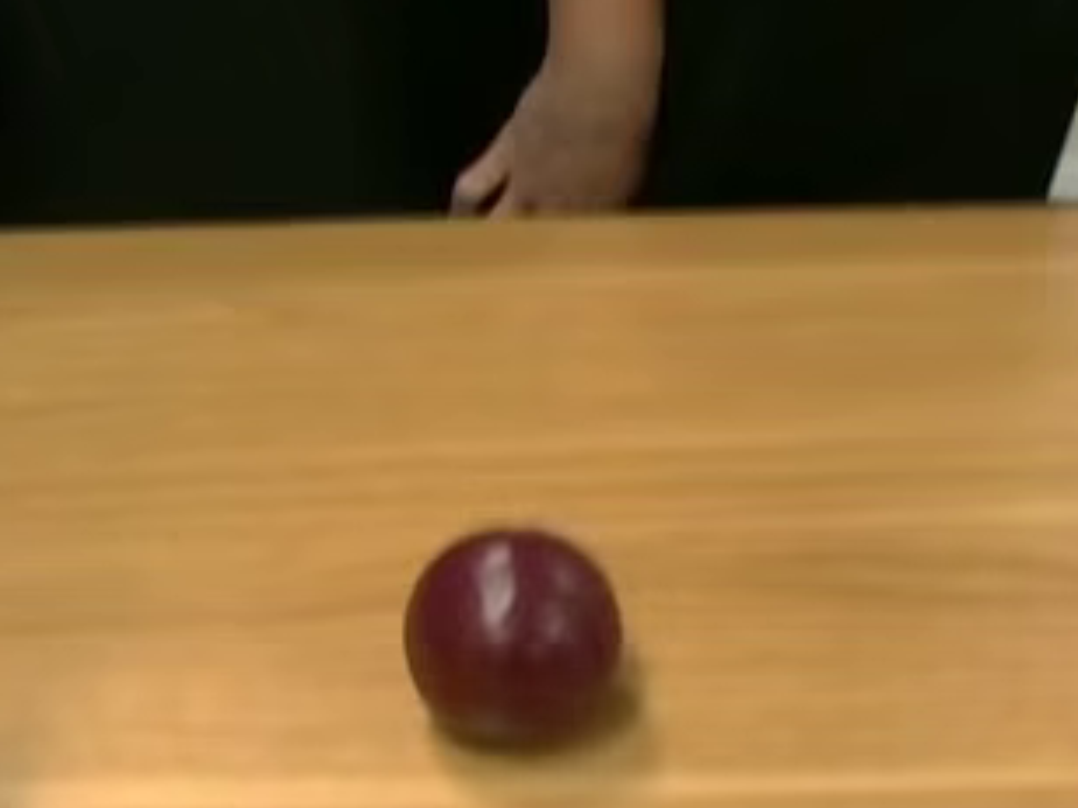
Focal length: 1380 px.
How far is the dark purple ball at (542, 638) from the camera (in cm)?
32.2
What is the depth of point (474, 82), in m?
0.680
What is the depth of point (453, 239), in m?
0.599
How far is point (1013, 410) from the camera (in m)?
0.465
